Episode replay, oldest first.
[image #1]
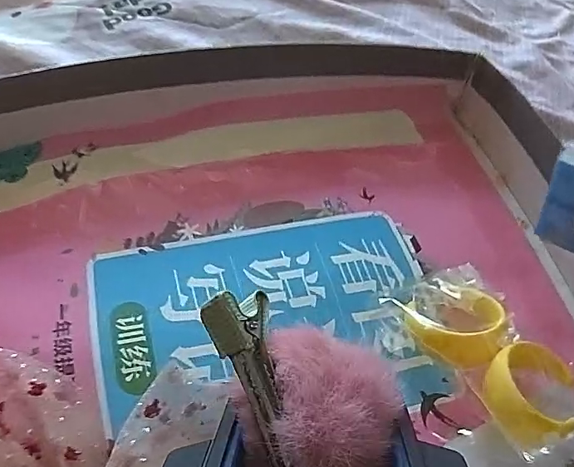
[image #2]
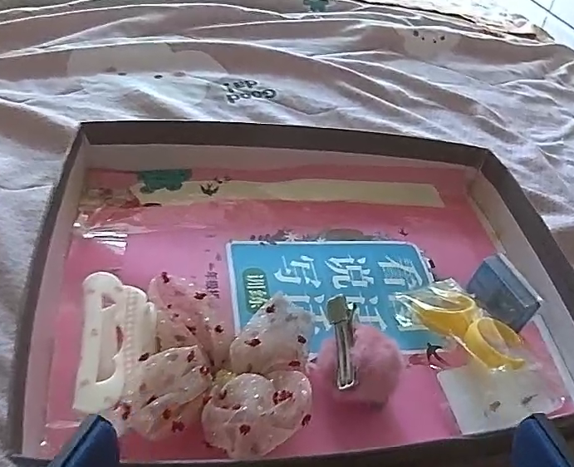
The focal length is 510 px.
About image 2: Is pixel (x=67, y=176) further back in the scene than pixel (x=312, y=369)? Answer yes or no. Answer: yes
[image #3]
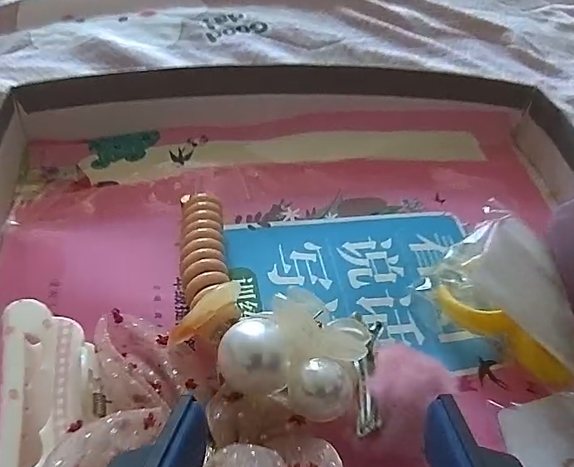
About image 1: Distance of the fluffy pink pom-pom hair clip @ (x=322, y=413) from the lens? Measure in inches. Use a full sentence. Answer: From where the picture was taken, the fluffy pink pom-pom hair clip @ (x=322, y=413) is about 3.6 inches away.
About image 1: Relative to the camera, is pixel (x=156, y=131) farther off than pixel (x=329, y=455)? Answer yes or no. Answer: yes
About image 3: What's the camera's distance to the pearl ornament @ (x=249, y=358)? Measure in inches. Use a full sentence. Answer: In camera coordinates, the pearl ornament @ (x=249, y=358) has a depth of 5.9 inches.
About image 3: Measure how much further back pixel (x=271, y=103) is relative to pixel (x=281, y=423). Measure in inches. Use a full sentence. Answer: Pixel (x=271, y=103) is more remote from the camera than pixel (x=281, y=423) by 4.8 inches.
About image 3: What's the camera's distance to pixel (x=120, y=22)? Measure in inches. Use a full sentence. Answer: Looking through the camera, pixel (x=120, y=22) is about 13.6 inches away.
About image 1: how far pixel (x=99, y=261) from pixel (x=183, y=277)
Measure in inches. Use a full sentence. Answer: The distance from pixel (x=99, y=261) to pixel (x=183, y=277) is 1.3 inches.
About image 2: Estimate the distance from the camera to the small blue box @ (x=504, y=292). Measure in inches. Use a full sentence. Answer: The depth of the small blue box @ (x=504, y=292) is 10.7 inches.
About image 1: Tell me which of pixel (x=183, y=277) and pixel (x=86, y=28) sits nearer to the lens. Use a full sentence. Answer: Of pixel (x=183, y=277) and pixel (x=86, y=28), the one in front from the camera's view is pixel (x=183, y=277).
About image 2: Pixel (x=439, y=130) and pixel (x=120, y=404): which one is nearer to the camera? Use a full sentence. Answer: Between pixel (x=439, y=130) and pixel (x=120, y=404), the one that comes first in depth is pixel (x=120, y=404).
